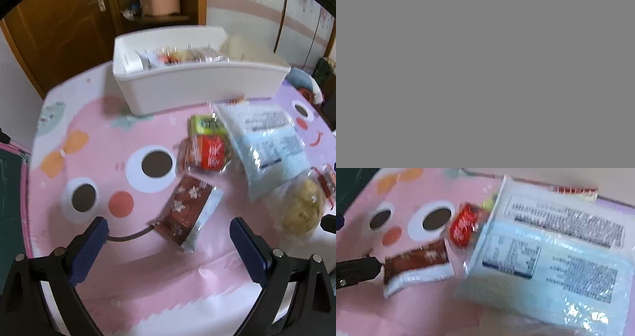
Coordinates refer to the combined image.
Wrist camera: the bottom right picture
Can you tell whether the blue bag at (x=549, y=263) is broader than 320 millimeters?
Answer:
no
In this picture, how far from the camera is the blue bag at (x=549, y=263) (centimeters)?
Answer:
18.4 centimeters
